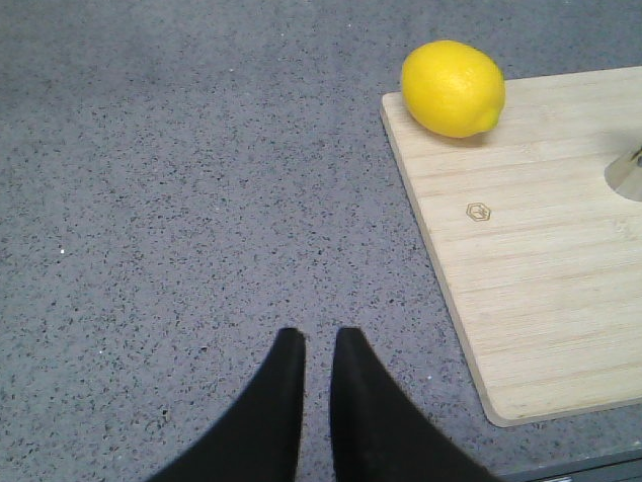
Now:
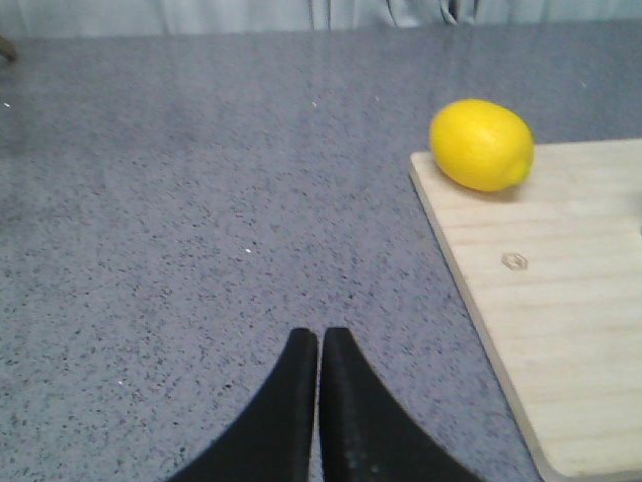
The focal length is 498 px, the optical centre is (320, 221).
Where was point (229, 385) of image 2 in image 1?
[204, 348]
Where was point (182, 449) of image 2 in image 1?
[164, 411]
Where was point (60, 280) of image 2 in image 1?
[29, 250]
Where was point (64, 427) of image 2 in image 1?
[51, 399]
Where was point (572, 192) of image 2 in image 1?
[542, 133]
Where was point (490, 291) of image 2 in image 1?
[453, 245]
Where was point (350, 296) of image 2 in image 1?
[319, 252]
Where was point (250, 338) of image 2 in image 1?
[223, 301]
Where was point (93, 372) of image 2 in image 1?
[73, 343]
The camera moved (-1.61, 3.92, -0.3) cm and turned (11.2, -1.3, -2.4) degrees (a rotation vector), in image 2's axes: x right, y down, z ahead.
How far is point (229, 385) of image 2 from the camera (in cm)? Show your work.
In image 1: (204, 348)
Lens distortion: small
With the camera's turn undone = (204, 348) rotated by (-11.2, 1.3, 2.4) degrees = (200, 452)
Disparity in y = 452 - 385 = 67 px
Pixels from centre = 452 - 221 = 231 px
Depth = (focal length * move down - pixels from centre * move ahead) / disparity = (498 * 3.92 - 231 * (-0.3)) / 67 = (1952.16 - (-69.3)) / 67 = 2021.46 / 67 = 30.2 cm
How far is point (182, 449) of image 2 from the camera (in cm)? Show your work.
In image 1: (164, 411)
Lens distortion: small
With the camera's turn undone = (164, 411) rotated by (-11.2, 1.3, 2.4) degrees = (151, 524)
Disparity in y = 524 - 449 = 75 px
Pixels from centre = 524 - 221 = 303 px
Depth = (focal length * move down - pixels from centre * move ahead) / disparity = (498 * 3.92 - 303 * (-0.3)) / 75 = (1952.16 - (-90.9)) / 75 = 2043.06 / 75 = 27.2 cm
